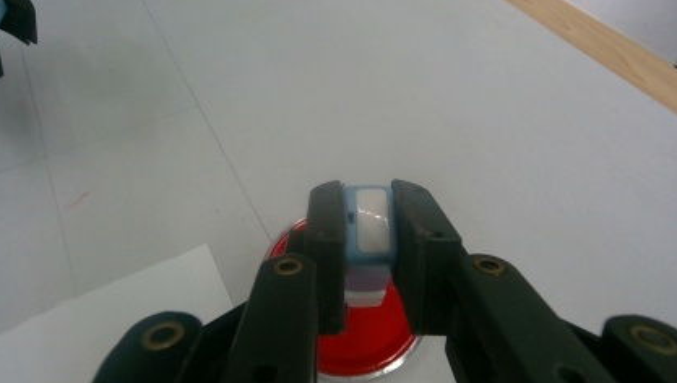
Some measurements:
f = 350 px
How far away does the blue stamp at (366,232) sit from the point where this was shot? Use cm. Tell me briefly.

About 9.2cm.

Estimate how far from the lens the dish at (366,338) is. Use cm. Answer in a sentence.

Its depth is about 14.9cm.

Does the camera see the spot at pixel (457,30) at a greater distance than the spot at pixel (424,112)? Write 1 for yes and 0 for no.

1

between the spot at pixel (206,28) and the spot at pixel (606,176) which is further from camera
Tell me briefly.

Probably the spot at pixel (206,28).

